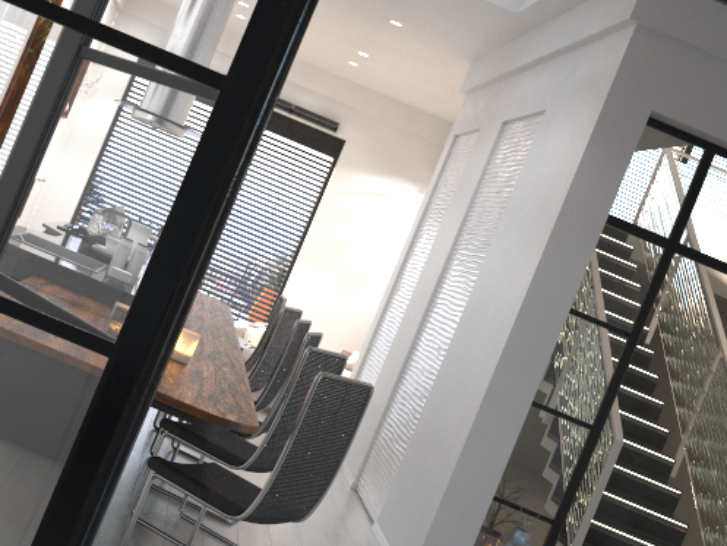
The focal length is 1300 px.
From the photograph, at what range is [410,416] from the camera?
8.21 meters

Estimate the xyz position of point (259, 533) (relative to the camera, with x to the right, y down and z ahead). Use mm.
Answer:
(-519, 1287, 6502)

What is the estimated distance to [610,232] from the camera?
6.88 meters

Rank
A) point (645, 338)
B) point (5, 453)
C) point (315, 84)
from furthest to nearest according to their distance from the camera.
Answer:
1. point (315, 84)
2. point (645, 338)
3. point (5, 453)

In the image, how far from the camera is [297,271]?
14.9m

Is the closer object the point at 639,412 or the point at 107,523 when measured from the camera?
the point at 107,523

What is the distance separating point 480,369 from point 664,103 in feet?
5.41

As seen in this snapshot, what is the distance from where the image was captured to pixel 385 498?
26.1ft

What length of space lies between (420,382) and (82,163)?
6173mm

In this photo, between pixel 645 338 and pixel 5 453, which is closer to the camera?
pixel 5 453

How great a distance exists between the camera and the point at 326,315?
14963 mm

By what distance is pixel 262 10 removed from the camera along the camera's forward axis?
2.27 meters

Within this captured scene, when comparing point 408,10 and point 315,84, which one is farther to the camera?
point 315,84

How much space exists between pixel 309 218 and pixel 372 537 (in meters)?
7.73

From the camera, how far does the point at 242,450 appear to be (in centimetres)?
587

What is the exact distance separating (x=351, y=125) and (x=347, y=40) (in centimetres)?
275

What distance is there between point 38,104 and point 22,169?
0.39ft

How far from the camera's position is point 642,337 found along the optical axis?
10975mm

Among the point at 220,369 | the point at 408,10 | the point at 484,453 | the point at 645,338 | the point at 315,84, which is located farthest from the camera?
the point at 315,84

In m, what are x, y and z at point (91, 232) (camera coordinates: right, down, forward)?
(-0.48, -0.07, 2.27)

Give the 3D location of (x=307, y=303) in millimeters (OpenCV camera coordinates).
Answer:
(-642, 350, 14927)

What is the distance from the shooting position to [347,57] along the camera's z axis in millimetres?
13231

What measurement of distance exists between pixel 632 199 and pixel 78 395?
5013 millimetres
